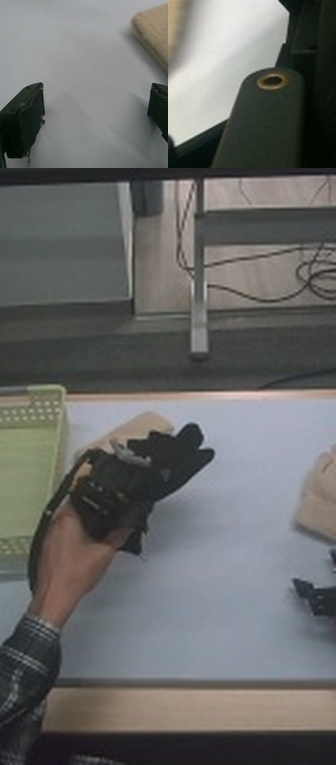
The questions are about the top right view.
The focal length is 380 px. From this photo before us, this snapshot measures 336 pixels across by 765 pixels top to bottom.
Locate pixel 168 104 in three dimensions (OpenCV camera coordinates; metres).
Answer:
(-0.042, 0.010, 0.224)

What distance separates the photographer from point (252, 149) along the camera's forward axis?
6.5 cm

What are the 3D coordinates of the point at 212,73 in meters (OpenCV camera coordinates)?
(-0.020, -0.006, 0.221)

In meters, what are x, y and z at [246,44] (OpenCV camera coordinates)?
(-0.002, -0.022, 0.219)

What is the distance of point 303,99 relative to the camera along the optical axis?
0.08m

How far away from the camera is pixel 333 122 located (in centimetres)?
7.2

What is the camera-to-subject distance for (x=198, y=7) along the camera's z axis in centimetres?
23.3

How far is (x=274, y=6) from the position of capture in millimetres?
219

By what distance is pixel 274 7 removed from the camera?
0.22 metres

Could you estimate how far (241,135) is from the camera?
69 millimetres

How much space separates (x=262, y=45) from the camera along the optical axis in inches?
8.48

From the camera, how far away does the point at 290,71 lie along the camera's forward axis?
87 mm
